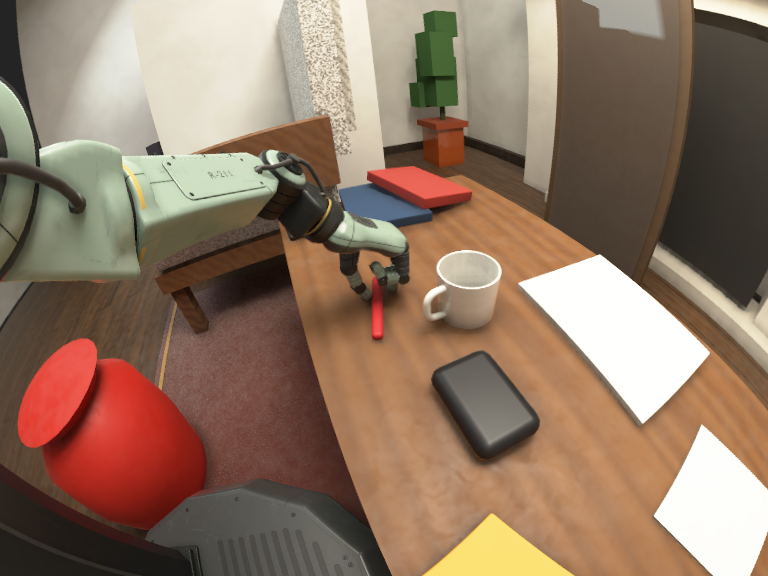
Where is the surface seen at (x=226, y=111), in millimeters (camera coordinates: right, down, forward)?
(-797, -894, 1278)

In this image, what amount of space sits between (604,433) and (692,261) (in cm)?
148.3

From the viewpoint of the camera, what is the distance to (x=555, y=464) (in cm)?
28.6

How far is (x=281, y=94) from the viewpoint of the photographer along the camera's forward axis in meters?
1.339

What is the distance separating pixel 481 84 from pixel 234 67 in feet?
7.605

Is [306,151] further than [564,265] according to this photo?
Yes

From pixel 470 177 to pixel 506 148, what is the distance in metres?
0.761

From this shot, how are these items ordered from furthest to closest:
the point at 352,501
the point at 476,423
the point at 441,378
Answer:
the point at 352,501 → the point at 441,378 → the point at 476,423

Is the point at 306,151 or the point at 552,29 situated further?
the point at 552,29

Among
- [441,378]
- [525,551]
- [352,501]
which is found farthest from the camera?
[352,501]

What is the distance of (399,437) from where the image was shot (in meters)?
0.347

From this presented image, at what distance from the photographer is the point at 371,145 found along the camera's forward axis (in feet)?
5.528

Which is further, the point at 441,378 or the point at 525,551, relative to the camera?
the point at 441,378

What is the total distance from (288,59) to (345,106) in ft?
1.721

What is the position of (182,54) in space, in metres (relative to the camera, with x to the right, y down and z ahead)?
(-0.983, -1.139, 1.006)

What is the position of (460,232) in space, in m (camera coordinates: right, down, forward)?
(0.176, -0.128, 0.700)

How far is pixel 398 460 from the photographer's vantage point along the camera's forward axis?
32.3 centimetres

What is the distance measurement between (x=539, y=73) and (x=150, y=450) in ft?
8.224

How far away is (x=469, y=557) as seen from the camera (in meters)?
0.213

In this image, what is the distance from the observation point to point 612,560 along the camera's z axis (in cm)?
17.6

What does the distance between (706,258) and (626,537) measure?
1.544 meters

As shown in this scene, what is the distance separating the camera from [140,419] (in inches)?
19.82

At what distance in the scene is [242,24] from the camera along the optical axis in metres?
1.039
